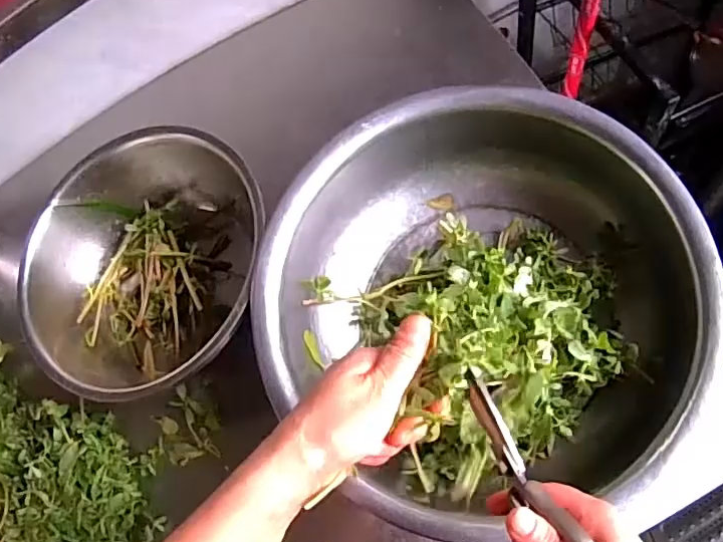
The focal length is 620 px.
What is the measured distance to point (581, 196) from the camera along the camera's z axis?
1.932 ft

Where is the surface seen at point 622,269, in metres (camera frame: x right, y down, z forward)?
(0.250, -0.008, 0.558)

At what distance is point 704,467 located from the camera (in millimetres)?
503

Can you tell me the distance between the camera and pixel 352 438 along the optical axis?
341 millimetres

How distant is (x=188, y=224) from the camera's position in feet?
2.169

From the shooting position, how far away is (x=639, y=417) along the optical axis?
50.8 centimetres

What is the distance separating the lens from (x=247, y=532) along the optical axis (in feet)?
1.049

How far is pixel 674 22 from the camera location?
1092 millimetres

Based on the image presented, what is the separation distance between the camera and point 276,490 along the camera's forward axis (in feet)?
1.062

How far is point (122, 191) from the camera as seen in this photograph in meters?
0.657
